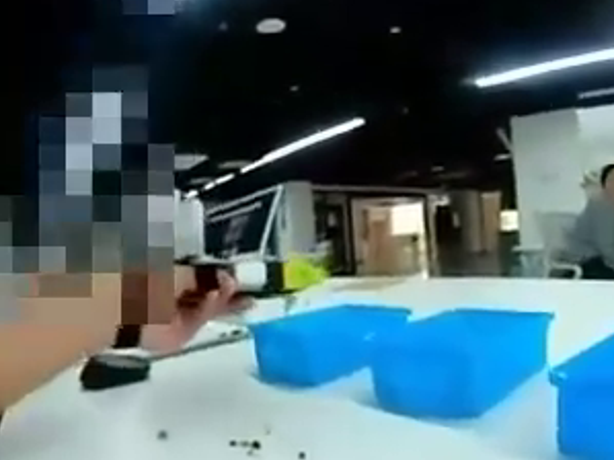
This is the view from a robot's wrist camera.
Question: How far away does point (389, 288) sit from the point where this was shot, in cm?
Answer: It's 115.1 centimetres away.

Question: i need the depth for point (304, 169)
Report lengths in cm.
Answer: 480.5 centimetres from the camera.

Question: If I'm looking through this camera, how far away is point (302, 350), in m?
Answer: About 0.417 metres.

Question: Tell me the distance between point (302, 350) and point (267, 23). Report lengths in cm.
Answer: Around 320.1 centimetres, point to point.

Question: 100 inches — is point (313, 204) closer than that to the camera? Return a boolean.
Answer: False

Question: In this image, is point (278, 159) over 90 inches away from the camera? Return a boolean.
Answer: True

